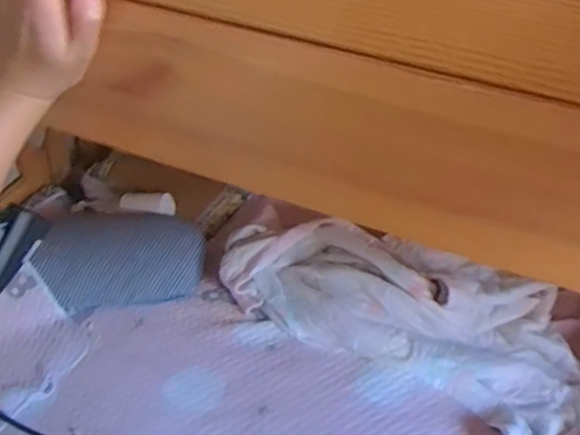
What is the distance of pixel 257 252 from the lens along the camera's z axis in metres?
1.434

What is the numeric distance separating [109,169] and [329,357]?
81.2 centimetres

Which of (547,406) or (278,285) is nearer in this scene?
(547,406)

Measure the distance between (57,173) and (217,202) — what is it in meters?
0.453

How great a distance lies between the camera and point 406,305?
53.84 inches

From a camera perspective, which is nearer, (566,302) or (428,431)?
(428,431)

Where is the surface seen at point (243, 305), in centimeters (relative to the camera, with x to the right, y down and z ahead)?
(-10.9, 20.7, 143.0)

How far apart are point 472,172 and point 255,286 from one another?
1.091 meters

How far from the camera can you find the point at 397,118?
15.23 inches

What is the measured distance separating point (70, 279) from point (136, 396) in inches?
13.09

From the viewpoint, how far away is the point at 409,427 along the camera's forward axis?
124.5cm

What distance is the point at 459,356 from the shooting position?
1294mm

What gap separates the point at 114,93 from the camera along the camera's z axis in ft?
1.416

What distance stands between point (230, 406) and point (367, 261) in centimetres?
46.3

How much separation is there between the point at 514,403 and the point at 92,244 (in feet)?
3.350

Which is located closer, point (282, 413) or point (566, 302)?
point (282, 413)

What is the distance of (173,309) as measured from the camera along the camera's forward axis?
56.15 inches

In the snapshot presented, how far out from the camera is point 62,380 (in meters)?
1.293

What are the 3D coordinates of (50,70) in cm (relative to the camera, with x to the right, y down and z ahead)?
(-15.9, -9.7, 39.4)

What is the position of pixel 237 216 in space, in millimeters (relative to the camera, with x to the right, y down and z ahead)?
(-143, -3, 1639)

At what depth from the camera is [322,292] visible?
4.788ft
